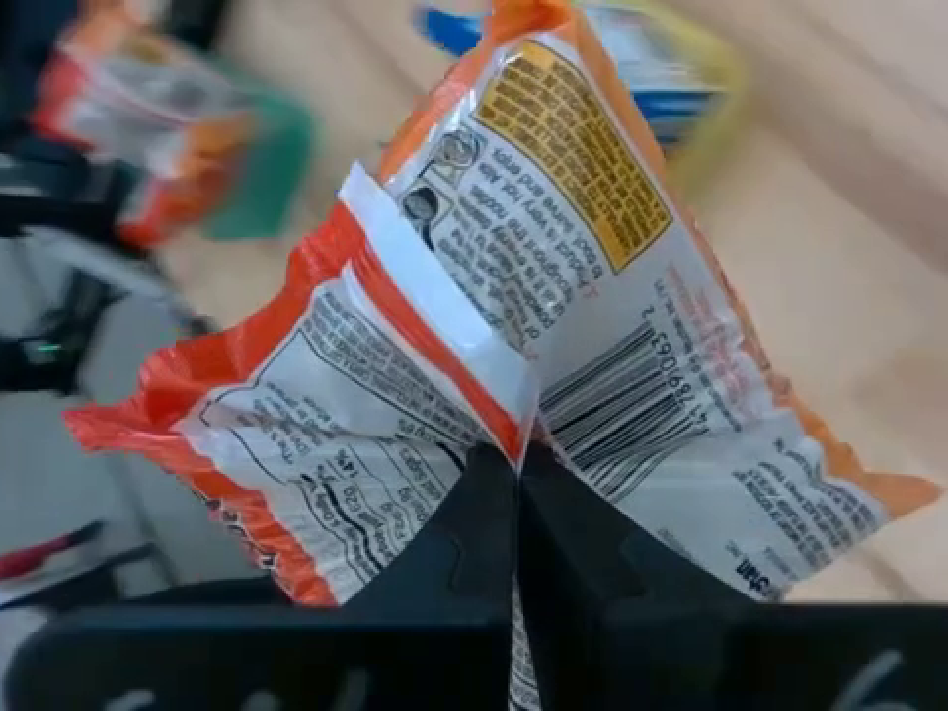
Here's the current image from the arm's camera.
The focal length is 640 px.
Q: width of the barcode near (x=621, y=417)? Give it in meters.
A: 0.026 meters wide.
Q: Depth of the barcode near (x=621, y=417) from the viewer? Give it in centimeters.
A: Roughly 12.1 centimeters from the viewpoint.
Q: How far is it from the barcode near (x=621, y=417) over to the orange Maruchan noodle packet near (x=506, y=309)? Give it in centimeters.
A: My estimate is 3.2 centimeters.
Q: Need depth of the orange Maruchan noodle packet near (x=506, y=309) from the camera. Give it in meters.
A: Approximately 0.108 meters.
